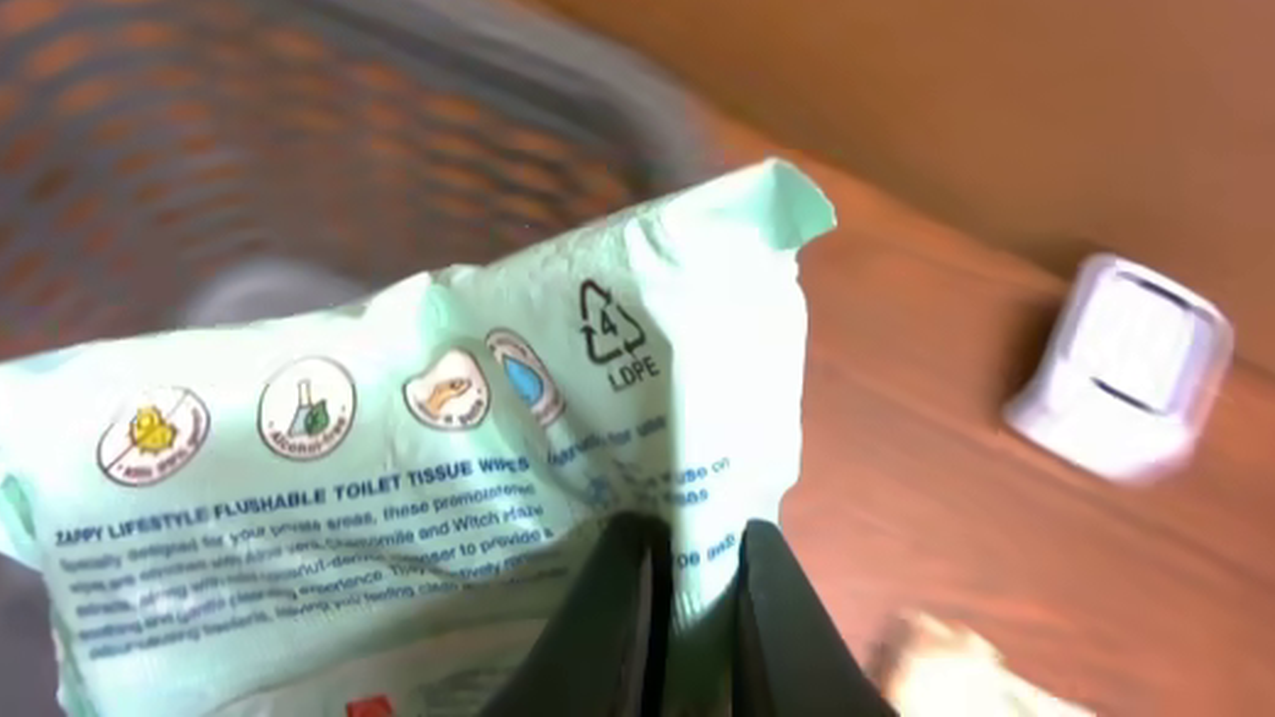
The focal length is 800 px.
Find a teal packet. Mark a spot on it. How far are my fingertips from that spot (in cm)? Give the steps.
Where the fingertips would meet: at (680, 560), depth ~ 9.5 cm
Teal packet: at (302, 495), depth ~ 9.9 cm
Ahead = object depth - fingertip depth = 9.9 - 9.5 = 0.4 cm
Right of the fingertips ~ -4.7 cm
Down from the fingertips ~ -0.7 cm
Total distance = sqrt(ahead**2 + right**2 + down**2) = sqrt(0.4**2 + (-4.7)**2 + (-0.7)**2) = 4.8 cm
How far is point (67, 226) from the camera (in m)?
0.369
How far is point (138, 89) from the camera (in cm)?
35.8
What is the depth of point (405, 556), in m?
0.100
